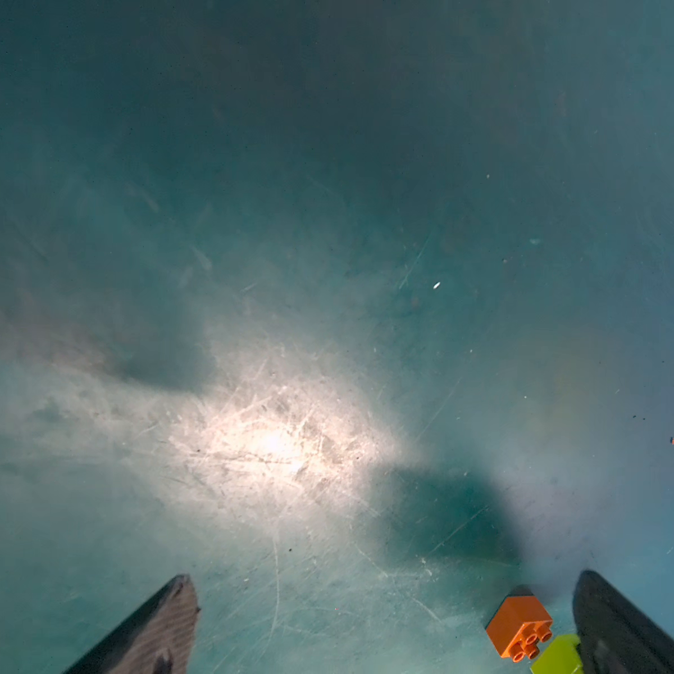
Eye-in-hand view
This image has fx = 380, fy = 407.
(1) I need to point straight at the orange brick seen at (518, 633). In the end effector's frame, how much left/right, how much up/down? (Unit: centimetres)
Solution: 8.9 cm to the right and 18.2 cm down
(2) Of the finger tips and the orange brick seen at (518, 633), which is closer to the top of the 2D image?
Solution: the finger tips
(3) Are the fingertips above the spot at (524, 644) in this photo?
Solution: yes
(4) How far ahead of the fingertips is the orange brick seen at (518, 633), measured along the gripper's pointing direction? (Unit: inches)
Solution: about 3.3 in
